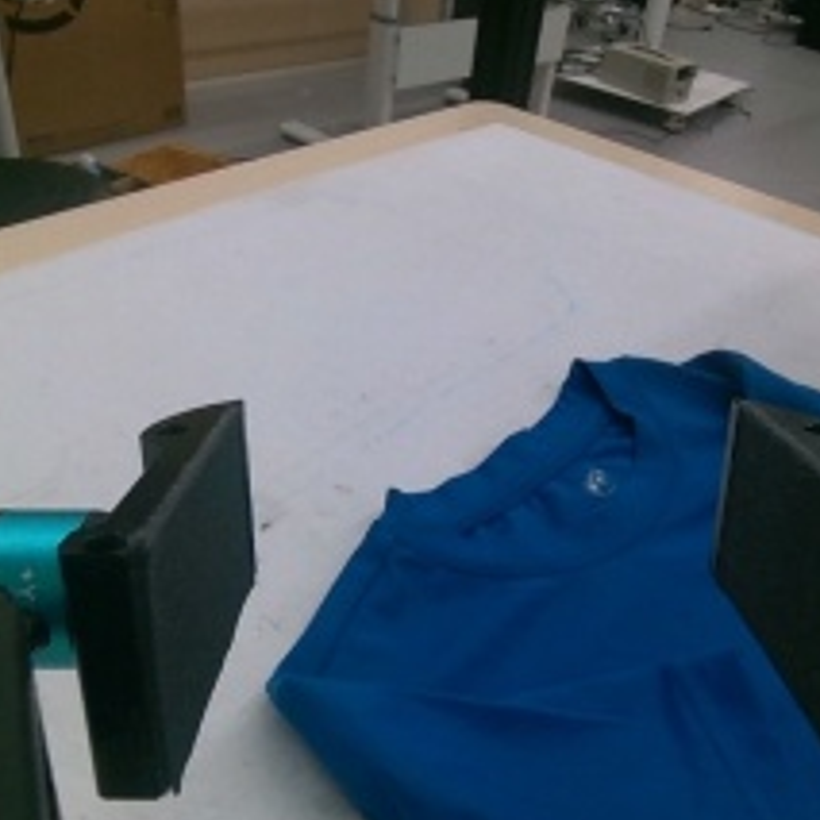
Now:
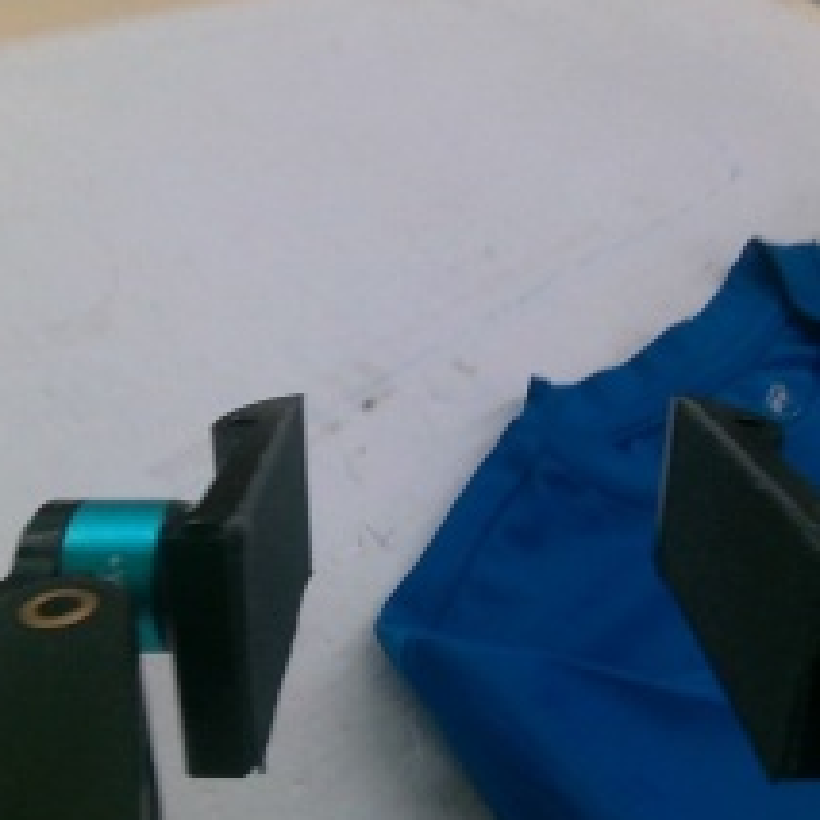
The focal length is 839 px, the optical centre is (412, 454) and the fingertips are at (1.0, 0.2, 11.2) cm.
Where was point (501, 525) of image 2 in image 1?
[367, 601]
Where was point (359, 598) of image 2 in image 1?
[257, 669]
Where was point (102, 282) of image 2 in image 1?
[53, 458]
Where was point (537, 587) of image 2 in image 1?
[397, 644]
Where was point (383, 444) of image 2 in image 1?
[277, 554]
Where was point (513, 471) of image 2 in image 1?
[374, 560]
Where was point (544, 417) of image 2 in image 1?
[398, 517]
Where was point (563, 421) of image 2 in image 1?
[414, 519]
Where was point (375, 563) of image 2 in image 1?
[269, 643]
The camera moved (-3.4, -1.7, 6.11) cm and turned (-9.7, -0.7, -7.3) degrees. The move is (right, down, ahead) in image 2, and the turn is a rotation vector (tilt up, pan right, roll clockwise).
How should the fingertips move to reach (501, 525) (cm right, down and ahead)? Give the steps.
Match in image 1: (367, 601)
Lens distortion: small
Without the rotation = (367, 601) rotated by (9.7, 0.7, 7.3) degrees = (369, 452)
Disparity in x = 369 - 501 = -132 px
Pixels from centre = 369 - 412 = -43 px
Depth = (focal length * move right - pixels from centre * move ahead) / disparity = (839 * (-3.4) - (-43) * 6.11) / (-132) = (-2852.6 - (-262.73)) / (-132) = -2589.87 / (-132) = 19.6 cm
Right of the camera = (x - centre x) * depth / focal length = (501 - 412) * 19.6 / 839 = 2.1 cm
Down from the camera = (y - centre y) * depth / focal length = (525 - 454) * 19.6 / 839 = 1.7 cm
From the fingertips = (right, down, depth) - fingertips = (2.1, 1.7, 19.6) - (1.0, 0.2, 11.2) = (1.1, 1.5, 8.4) cm
Between the fingers? no
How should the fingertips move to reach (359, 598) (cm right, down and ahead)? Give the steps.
Match in image 1: (257, 669)
Lens distortion: small
Without the rotation = (257, 669) rotated by (9.7, 0.7, 7.3) degrees = (255, 503)
Disparity in x = 255 - 359 = -104 px
Pixels from centre = 255 - 412 = -157 px
Depth = (focal length * move right - pixels from centre * move ahead) / disparity = (839 * (-3.4) - (-157) * 6.11) / (-104) = (-2852.6 - (-959.27)) / (-104) = -1893.33 / (-104) = 18.2 cm
Right of the camera = (x - centre x) * depth / focal length = (359 - 412) * 18.2 / 839 = -1.1 cm
Down from the camera = (y - centre y) * depth / focal length = (598 - 454) * 18.2 / 839 = 3.1 cm
From the fingertips = (right, down, depth) - fingertips = (-1.1, 3.1, 18.2) - (1.0, 0.2, 11.2) = (-2.1, 2.9, 7.0) cm
Between the fingers? no
